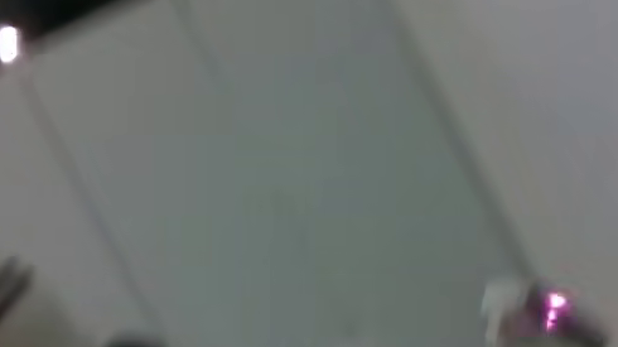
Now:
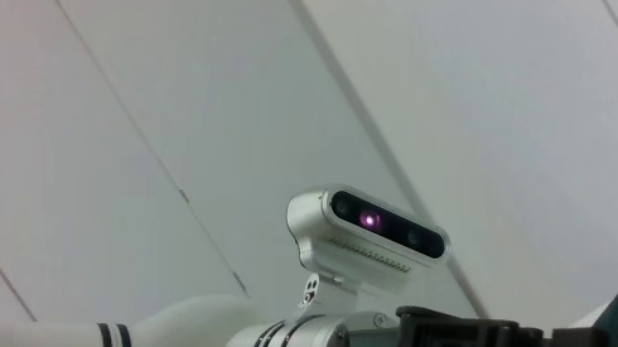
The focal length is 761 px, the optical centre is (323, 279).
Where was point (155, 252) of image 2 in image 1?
[278, 287]
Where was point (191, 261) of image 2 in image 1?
[309, 298]
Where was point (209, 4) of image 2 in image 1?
[353, 66]
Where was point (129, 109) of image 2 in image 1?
[270, 155]
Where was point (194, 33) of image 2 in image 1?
[337, 91]
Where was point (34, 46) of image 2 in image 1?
[195, 93]
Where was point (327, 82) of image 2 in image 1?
[454, 145]
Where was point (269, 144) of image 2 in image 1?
[393, 197]
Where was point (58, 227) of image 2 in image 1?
[196, 255]
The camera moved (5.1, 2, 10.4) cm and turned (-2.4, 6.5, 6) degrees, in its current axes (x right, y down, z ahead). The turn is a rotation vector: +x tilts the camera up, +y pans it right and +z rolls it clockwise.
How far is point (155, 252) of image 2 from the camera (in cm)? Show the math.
Same point in image 1: (278, 287)
Lens distortion: small
Without the rotation = (278, 287) rotated by (2.4, -6.5, -6) degrees = (190, 264)
Parallax in x = 190 − 155 = 35 px
Pixels from centre = 190 − 323 = -133 px
Depth = (focal length × move right − pixels from centre × move ahead) ÷ parallax = (761 × 5.1 − (-133) × 10.4) ÷ 35 = (3881.1 − (-1383.2)) ÷ 35 = 5264.3 ÷ 35 = 150.4 cm
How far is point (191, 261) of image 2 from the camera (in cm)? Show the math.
Same point in image 1: (309, 298)
Lens distortion: small
Without the rotation = (309, 298) rotated by (2.4, -6.5, -6) degrees = (223, 272)
Parallax in x = 223 − 191 = 32 px
Pixels from centre = 223 − 323 = -100 px
Depth = (focal length × move right − pixels from centre × move ahead) ÷ parallax = (761 × 5.1 − (-100) × 10.4) ÷ 32 = (3881.1 − (-1040)) ÷ 32 = 4921.1 ÷ 32 = 153.8 cm
